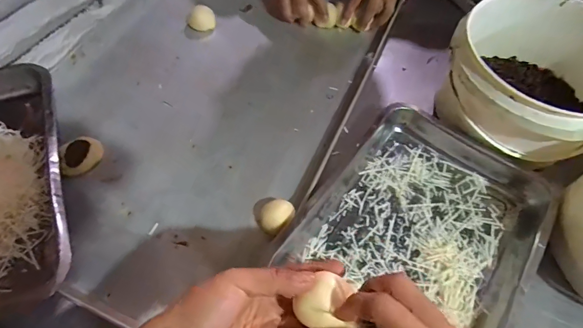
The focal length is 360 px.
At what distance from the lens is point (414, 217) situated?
0.480 metres

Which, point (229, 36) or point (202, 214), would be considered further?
point (229, 36)

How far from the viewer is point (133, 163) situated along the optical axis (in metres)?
0.497

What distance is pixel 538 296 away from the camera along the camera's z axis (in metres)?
0.438

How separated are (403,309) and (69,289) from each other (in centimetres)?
38.3

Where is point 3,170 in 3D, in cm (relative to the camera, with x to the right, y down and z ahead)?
(-35.1, 0.7, 43.5)

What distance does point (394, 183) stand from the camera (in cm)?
50.2

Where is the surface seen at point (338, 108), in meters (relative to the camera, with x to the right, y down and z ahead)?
(0.075, -0.088, 0.566)

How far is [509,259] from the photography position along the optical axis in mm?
441

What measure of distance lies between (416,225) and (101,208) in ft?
1.357

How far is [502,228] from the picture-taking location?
0.471 metres

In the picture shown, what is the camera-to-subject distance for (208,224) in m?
0.462

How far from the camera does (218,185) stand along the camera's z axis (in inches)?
19.20

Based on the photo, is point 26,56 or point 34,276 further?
point 26,56

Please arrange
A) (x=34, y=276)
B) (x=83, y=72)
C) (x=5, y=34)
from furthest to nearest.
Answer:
(x=5, y=34) > (x=83, y=72) > (x=34, y=276)

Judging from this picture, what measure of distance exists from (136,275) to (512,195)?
19.96 inches

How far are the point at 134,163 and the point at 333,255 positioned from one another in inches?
11.77

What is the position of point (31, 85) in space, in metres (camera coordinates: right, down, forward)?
(-0.365, -0.110, 0.500)

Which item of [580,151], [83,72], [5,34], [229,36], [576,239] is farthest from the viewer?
[5,34]

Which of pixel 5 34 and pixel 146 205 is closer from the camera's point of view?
pixel 146 205

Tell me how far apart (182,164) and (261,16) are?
0.350m

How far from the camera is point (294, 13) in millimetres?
651

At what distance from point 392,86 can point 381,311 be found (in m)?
0.470
